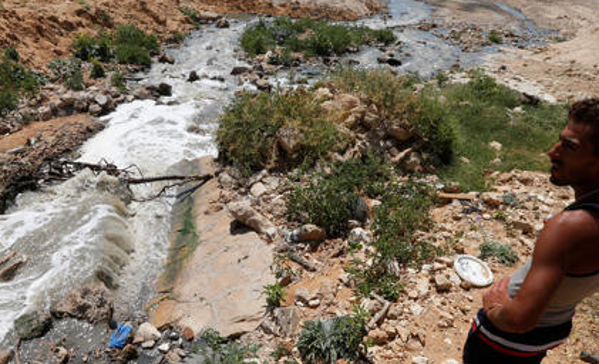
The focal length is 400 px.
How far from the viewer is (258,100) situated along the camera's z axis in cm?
926

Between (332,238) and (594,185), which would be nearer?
(594,185)

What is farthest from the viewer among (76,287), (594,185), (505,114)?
(505,114)

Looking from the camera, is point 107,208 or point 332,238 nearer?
point 332,238

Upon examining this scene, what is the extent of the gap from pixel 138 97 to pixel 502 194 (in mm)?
10110

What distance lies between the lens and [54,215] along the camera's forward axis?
22.1 ft

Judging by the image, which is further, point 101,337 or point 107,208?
point 107,208

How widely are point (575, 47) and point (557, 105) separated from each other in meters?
9.51

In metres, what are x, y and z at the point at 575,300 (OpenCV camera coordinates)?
(1.36, 0.60, 2.21)

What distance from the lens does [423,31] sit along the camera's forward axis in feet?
78.6

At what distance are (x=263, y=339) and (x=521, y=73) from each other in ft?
49.2

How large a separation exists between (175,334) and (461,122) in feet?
27.4

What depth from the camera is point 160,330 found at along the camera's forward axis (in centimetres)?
478

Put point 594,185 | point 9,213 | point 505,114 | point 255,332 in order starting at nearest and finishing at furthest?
point 594,185 < point 255,332 < point 9,213 < point 505,114

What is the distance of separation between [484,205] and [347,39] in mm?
13725

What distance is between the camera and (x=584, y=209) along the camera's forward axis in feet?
6.50

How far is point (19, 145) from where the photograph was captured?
8.70 metres

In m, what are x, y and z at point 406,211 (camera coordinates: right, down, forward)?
(1.50, 0.42, 6.04)

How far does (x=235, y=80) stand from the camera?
14347 mm

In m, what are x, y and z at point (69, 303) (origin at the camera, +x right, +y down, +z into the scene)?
(-3.05, 1.61, 4.93)

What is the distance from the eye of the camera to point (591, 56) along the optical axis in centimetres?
1756

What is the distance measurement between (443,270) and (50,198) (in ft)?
22.6

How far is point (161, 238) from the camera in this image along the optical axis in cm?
665
